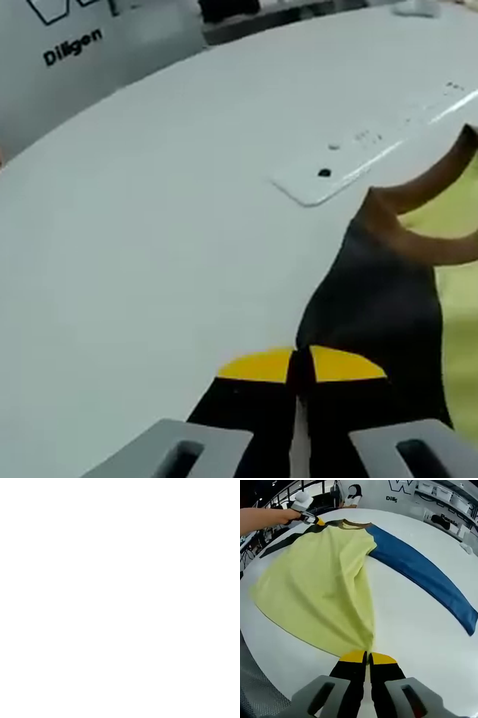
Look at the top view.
**Depth estimate for pixel 422,22, please. Measure in centimeters.**
52.5 cm

**For my depth test, please say which of pixel 117,77 and pixel 357,111 is the farther object.**
pixel 117,77

**Quick one: depth of pixel 443,339? Measure in centimeters.**
11.0 cm

**Which one is more in the foreground, pixel 205,182 or pixel 369,53?**
pixel 205,182

**How far is pixel 87,41 from where the picture was taken? Measure in centimeters.**
164.8 cm

**how far is it pixel 205,182 to pixel 357,111
Measure in centimeters.**
16.3 cm

